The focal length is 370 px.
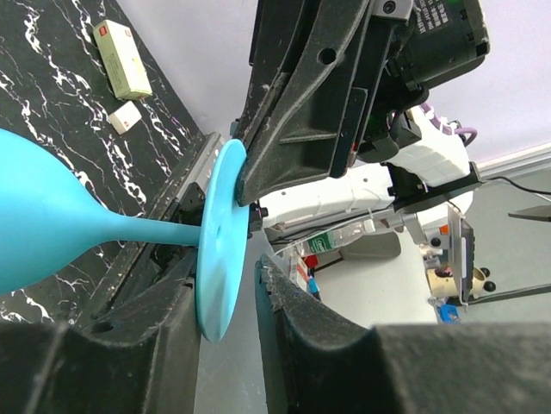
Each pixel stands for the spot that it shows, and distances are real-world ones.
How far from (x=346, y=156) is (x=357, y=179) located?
13.79 inches

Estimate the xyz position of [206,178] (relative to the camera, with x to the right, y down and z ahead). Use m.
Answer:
(-0.138, -0.057, 0.727)

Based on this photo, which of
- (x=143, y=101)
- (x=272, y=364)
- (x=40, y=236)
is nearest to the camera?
(x=272, y=364)

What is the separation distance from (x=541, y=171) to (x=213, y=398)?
0.75 m

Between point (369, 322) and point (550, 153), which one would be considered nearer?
point (550, 153)

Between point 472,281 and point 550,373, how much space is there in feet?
2.79

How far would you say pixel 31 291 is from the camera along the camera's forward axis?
345 mm

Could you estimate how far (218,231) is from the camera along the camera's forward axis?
0.13m

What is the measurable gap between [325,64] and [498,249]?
3222 millimetres

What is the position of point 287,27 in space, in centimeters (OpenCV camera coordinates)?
(0.6, -8.8, 18.3)

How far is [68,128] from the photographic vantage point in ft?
1.47

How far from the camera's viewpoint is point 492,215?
313.1 cm

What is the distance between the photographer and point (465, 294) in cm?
78.3

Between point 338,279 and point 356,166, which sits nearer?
point 356,166

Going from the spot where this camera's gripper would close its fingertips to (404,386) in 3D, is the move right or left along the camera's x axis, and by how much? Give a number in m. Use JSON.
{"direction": "right", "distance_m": 0.029}

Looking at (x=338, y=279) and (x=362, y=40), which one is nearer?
(x=362, y=40)

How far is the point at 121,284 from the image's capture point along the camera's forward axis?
0.46 metres

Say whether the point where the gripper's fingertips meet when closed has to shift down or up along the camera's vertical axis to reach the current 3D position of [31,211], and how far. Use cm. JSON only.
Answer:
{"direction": "up", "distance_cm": 1.8}

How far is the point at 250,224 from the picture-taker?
1.757 feet

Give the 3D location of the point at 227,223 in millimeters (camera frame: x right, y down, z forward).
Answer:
(-19, 7, 144)

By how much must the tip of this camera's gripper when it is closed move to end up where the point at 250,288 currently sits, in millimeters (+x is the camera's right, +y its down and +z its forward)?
(-34, 147, 610)

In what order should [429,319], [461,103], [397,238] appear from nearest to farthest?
1. [461,103]
2. [429,319]
3. [397,238]

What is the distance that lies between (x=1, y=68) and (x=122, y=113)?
0.553 feet

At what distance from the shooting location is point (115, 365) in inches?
1.70

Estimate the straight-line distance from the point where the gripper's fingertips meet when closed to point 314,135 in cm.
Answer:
8.2

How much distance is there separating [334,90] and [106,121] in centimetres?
42.6

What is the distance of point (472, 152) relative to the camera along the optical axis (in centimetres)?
79.5
